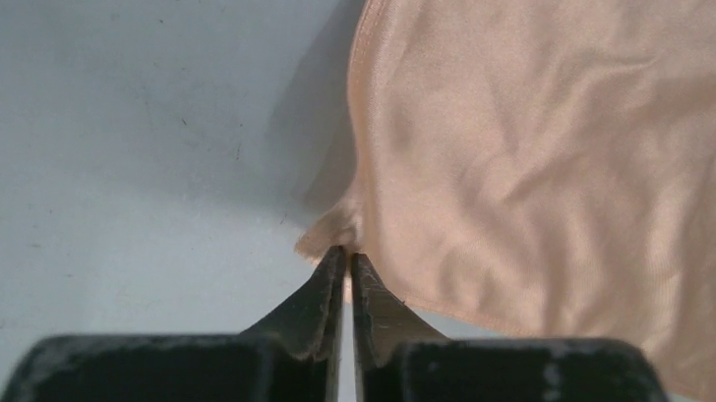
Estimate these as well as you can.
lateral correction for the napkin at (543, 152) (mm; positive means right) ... 81
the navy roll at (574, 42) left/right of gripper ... no navy roll in view
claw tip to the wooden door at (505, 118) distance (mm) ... no wooden door in this image
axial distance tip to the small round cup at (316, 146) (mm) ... not in view
